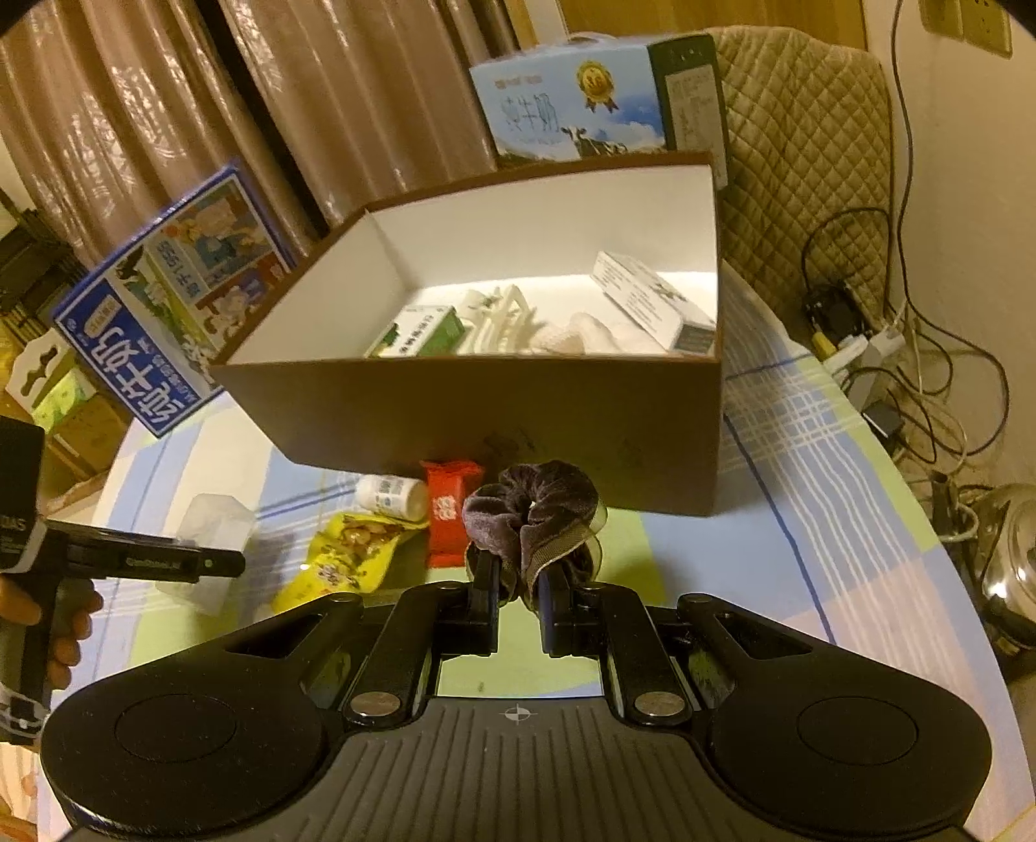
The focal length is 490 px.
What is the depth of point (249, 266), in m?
0.442
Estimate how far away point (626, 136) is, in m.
0.403
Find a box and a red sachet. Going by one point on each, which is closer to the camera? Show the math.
Box: at (588, 98), depth ≈ 39.5 cm
Red sachet: at (451, 480), depth ≈ 28.6 cm
Comparison: 28.6 < 39.5
Closer: red sachet
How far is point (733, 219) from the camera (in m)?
0.589
